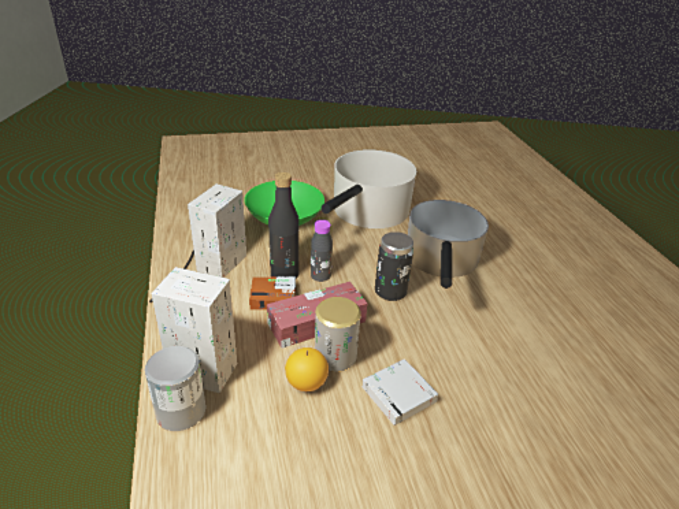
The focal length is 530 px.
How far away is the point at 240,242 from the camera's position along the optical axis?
1.113m

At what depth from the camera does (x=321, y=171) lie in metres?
1.498

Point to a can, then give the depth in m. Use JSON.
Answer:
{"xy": [337, 331], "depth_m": 0.844}

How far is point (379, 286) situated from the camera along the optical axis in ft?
3.426

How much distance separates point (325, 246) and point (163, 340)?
1.190 ft

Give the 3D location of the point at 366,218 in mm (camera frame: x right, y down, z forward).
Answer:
(63, -87, 1255)

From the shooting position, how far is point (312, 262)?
3.537 feet

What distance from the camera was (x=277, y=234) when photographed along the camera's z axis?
3.350 feet

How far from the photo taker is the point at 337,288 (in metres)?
1.008

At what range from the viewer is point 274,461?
76.4 centimetres

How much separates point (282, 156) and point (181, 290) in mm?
865

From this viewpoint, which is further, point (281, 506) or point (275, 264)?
point (275, 264)

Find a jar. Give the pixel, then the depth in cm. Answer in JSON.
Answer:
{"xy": [393, 266], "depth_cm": 99.9}

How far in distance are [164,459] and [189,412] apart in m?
0.069

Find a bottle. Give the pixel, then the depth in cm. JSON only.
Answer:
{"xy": [321, 252], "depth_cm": 105.3}

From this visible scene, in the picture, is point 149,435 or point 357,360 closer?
point 149,435

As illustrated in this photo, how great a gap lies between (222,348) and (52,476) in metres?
1.088

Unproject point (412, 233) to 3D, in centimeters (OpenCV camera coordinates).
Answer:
(15.7, -4.6, 112.7)

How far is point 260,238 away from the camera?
1213mm

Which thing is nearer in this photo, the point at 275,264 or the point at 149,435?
the point at 149,435
